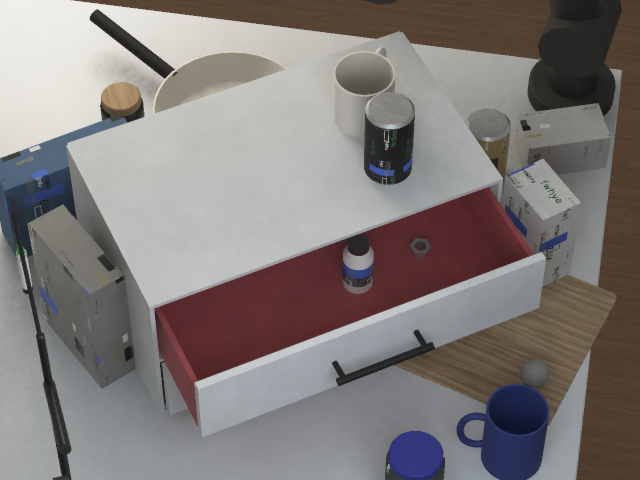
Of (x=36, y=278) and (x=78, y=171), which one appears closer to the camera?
(x=78, y=171)

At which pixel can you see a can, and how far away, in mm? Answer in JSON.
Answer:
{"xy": [389, 138], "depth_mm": 2687}

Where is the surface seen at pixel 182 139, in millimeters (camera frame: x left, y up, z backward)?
(191, 139, -2818)

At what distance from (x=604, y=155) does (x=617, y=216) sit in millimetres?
1179

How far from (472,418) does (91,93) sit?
887 mm

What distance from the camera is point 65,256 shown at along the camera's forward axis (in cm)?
272.8

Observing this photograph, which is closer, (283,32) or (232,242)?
(232,242)

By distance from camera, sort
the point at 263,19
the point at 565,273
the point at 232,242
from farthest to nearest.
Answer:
the point at 263,19 → the point at 565,273 → the point at 232,242

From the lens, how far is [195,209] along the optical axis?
2740 mm

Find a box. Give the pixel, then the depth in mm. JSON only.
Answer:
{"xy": [564, 138], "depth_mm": 3059}

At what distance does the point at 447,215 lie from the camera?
113.66 inches

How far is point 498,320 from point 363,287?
0.19 meters

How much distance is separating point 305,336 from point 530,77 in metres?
0.68

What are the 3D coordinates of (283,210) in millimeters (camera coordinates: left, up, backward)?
(49, 40, -2739)

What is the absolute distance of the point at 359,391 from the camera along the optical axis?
9.376ft

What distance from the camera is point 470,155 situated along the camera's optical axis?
2800mm

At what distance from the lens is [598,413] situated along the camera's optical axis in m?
3.94

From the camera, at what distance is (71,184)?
2.94 metres

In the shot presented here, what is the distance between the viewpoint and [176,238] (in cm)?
270.8
